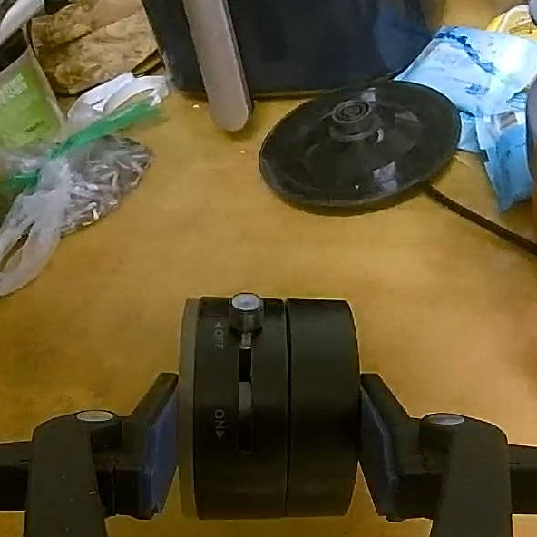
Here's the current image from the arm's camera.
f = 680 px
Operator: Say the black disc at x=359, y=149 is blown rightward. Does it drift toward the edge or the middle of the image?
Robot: The edge.
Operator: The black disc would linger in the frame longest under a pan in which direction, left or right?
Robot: Right.
